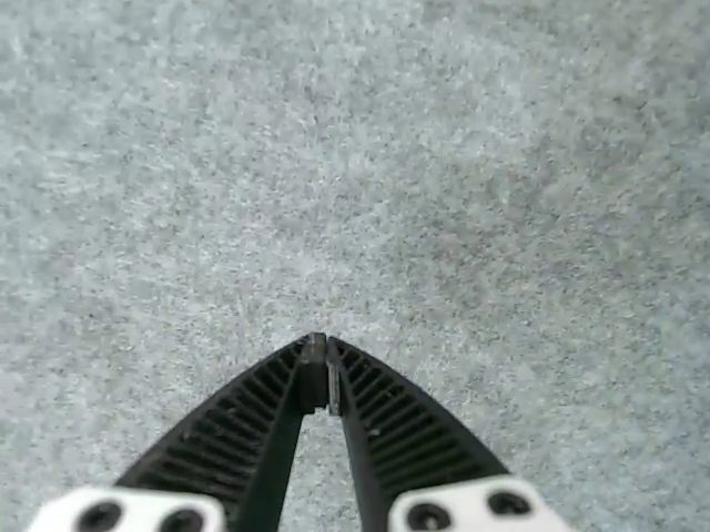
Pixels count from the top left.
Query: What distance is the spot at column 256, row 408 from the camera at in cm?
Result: About 10.3 cm.
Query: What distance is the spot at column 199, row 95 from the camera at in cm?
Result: About 14.8 cm.
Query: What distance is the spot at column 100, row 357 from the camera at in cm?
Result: About 17.7 cm.
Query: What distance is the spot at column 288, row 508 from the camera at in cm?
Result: About 19.2 cm.
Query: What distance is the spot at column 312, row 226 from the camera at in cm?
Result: About 15.8 cm.
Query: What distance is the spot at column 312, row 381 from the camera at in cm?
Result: About 11.9 cm.
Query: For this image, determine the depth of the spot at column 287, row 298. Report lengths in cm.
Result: The camera is 16.5 cm from the spot at column 287, row 298.
